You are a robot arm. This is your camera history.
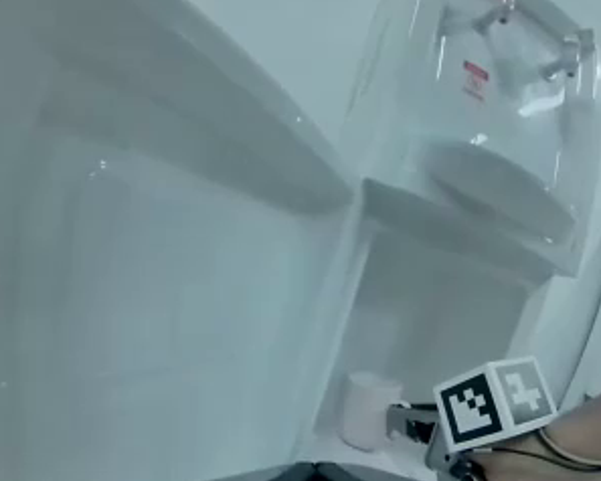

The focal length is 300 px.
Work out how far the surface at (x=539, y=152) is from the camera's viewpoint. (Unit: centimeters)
32.1 centimetres
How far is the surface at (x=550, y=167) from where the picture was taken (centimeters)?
32.2 centimetres
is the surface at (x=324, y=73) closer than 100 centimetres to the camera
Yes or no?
yes
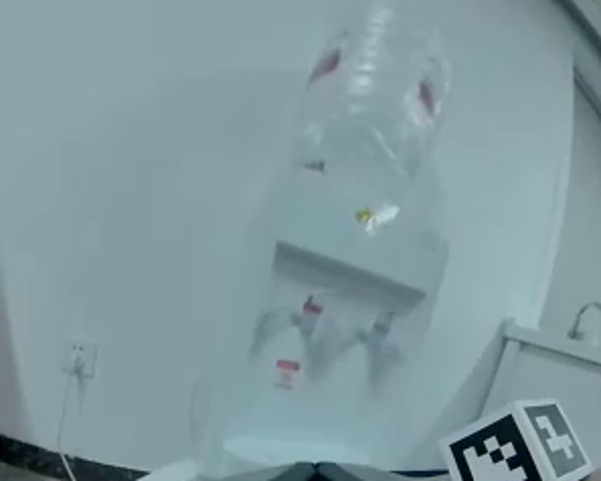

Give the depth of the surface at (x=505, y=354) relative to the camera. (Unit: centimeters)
95.0 centimetres
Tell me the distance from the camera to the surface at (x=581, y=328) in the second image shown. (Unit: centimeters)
111.3 centimetres
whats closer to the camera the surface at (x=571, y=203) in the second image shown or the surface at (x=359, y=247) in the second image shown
the surface at (x=359, y=247) in the second image shown
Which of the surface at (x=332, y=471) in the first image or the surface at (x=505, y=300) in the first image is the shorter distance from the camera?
the surface at (x=332, y=471) in the first image
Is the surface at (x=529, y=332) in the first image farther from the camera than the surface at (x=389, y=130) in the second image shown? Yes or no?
no
